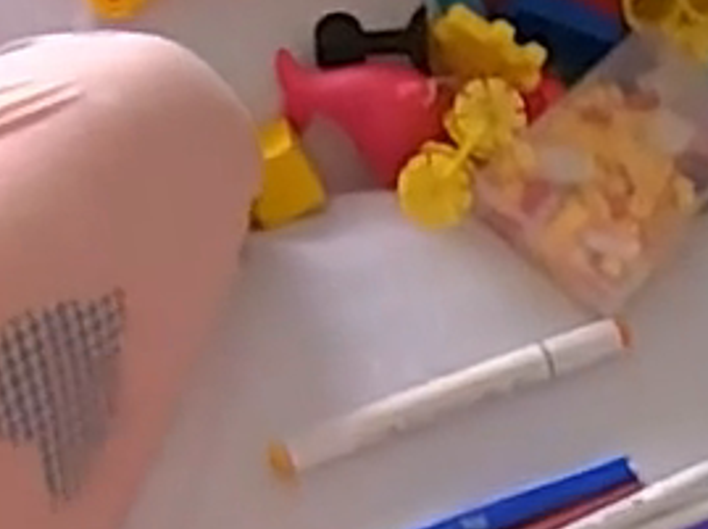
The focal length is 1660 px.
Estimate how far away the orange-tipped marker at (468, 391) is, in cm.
63.9
